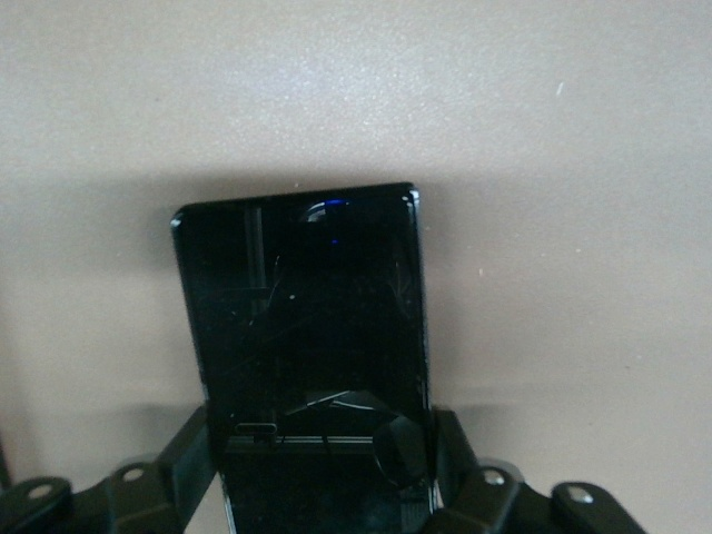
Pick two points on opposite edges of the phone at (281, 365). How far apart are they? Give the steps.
Actual span ≈ 6.8 cm
Edge pixels: (200, 370), (425, 357)
Span in pixels = sqrt((425 - 200)^2 + (370 - 357)^2) = 225 px
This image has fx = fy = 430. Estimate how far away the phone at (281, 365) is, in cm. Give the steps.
Distance from the camera = focal length * actual span / span in pixels = 430 * 6.8 / 225 = 13.0 cm
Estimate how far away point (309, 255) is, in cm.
12.1
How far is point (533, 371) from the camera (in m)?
0.146
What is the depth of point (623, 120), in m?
0.128
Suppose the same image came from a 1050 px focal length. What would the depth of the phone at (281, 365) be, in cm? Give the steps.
Distance from the camera = focal length * actual span / span in pixels = 1050 * 6.8 / 225 = 31.7 cm
